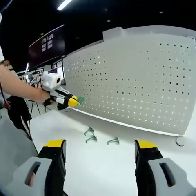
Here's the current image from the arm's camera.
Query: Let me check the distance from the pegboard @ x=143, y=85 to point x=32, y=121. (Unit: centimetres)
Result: 68.6 centimetres.
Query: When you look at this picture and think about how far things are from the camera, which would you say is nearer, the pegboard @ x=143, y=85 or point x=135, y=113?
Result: The pegboard @ x=143, y=85.
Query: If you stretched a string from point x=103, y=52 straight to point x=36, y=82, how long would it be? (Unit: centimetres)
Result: 498.7 centimetres.
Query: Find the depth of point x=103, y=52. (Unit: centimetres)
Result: 33.1 centimetres.
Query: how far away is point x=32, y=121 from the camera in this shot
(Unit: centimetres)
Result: 46.6 centimetres.
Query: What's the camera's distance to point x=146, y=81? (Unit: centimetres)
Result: 26.0 centimetres.
